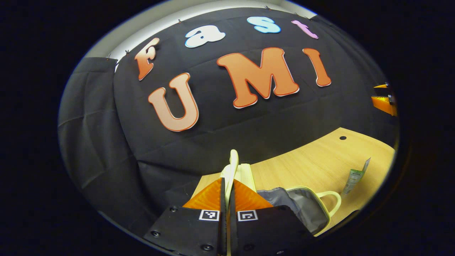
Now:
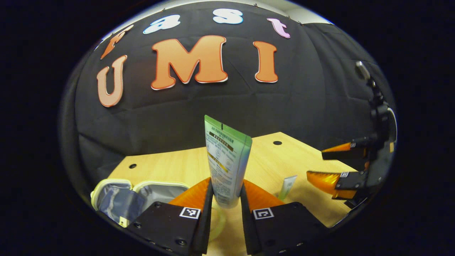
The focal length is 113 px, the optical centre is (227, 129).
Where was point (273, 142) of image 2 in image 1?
[340, 138]
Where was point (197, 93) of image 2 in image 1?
[278, 106]
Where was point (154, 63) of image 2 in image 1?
[229, 81]
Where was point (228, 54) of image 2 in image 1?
[290, 64]
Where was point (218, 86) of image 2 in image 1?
[293, 96]
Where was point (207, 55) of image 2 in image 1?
[276, 68]
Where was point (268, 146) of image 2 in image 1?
[337, 142]
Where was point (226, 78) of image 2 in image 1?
[298, 88]
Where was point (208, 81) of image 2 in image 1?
[285, 93]
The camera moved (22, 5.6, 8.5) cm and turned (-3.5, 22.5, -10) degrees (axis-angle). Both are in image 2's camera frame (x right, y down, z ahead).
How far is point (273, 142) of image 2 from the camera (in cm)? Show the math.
In image 1: (340, 138)
Lens distortion: too large to triangulate
Estimated depth: about 62.4 cm
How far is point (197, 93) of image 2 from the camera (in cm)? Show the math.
In image 1: (278, 106)
Lens distortion: too large to triangulate
Estimated depth: about 51.6 cm
